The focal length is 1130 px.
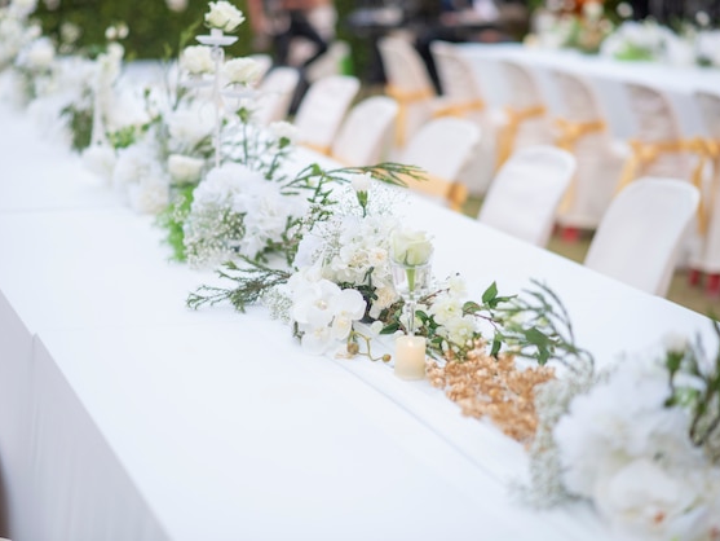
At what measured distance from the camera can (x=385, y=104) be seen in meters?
4.88

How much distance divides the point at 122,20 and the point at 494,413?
8.10 metres

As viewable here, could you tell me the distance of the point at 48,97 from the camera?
182 inches

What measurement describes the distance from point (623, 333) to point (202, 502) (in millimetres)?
1031

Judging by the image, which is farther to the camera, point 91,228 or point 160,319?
point 91,228

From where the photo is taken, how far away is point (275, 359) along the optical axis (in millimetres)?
2052

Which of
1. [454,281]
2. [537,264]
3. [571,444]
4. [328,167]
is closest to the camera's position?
[571,444]

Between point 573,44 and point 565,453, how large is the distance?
684 cm

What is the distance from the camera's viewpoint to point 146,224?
3099mm

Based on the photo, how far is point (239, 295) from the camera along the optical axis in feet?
7.67

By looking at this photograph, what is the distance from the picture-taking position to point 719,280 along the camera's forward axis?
5.17m

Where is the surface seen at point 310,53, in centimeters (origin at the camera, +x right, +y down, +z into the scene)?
(-48, -212, 1108)

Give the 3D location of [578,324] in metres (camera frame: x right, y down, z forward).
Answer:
(0.44, 0.11, 2.27)

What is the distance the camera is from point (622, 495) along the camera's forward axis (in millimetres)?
1381

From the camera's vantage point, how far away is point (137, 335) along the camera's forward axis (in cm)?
216

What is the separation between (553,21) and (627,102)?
3685 mm

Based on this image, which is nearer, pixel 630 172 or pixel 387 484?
pixel 387 484

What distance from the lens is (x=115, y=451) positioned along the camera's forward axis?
5.46 feet

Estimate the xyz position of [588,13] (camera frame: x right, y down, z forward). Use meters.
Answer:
(1.61, -1.81, 7.98)

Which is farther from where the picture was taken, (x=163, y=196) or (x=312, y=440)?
(x=163, y=196)

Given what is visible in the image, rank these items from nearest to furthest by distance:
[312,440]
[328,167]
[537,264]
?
1. [312,440]
2. [537,264]
3. [328,167]

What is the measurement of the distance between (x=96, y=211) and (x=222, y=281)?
88cm

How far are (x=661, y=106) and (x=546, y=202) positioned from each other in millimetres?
2086
